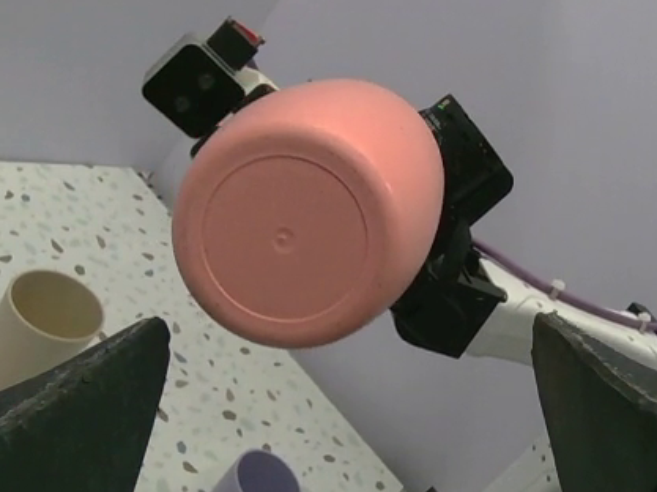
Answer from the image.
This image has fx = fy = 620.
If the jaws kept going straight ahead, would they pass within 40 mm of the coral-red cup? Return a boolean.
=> true
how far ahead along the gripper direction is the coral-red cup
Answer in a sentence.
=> Measured along the approach axis, the fingertips are short of the coral-red cup by 9 mm.
